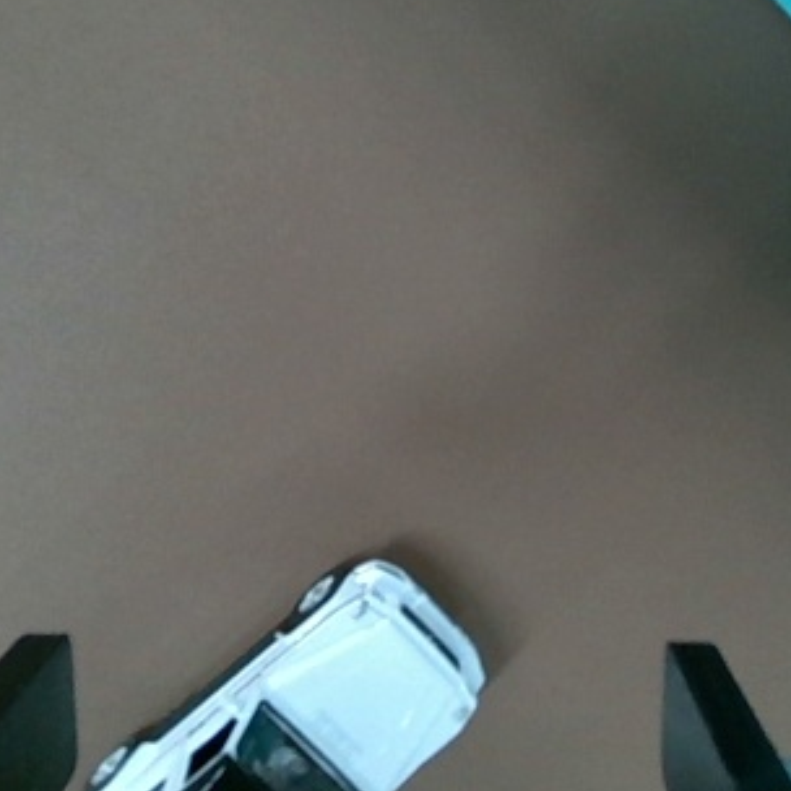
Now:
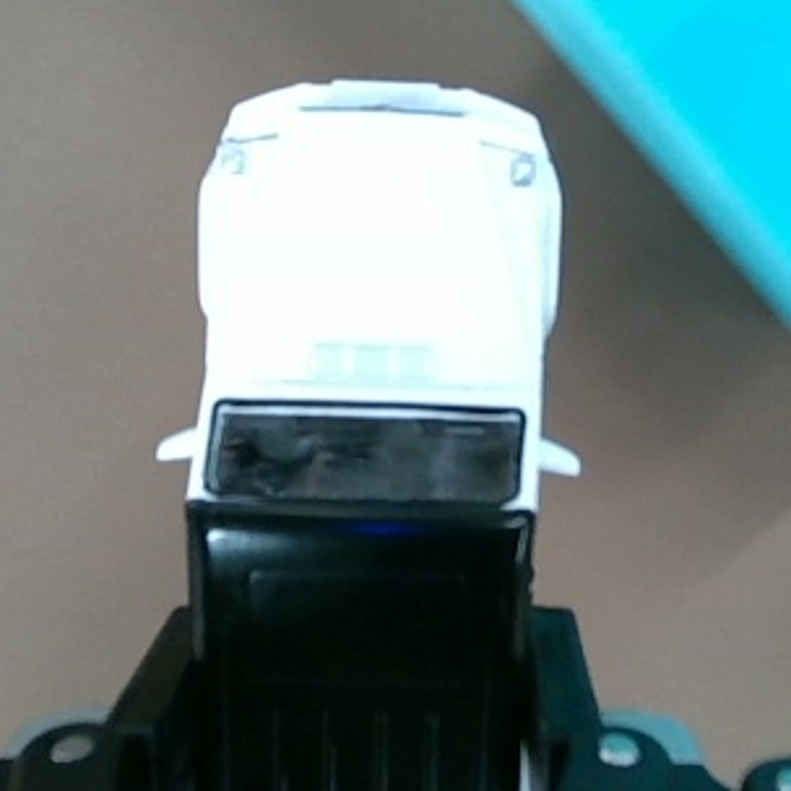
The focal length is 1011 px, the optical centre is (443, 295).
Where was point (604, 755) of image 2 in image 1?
on the gripper
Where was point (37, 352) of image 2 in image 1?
[166, 366]
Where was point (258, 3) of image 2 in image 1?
out of view
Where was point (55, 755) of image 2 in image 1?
on the gripper
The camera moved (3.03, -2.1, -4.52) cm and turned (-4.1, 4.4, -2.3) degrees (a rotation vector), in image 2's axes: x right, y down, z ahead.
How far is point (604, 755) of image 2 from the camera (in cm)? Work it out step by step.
In image 1: it moves with the camera, so can't triangulate
Depth ≈ 11.4 cm
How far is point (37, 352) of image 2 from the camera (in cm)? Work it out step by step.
In image 1: (166, 366)
Lens distortion: small
With the camera's turn undone = (166, 366) rotated by (4.1, -4.4, 2.3) degrees = (80, 281)
Parallax in y = 281 - 352 = -71 px
Pixels from centre = 281 - 295 = -14 px
Depth = (focal length * move down - pixels from centre * move ahead) / parallax = (1011 * (-2.1) - (-14) * (-4.52)) / (-71) = (-2123.1 - 63.28) / (-71) = -2186.38 / (-71) = 30.8 cm
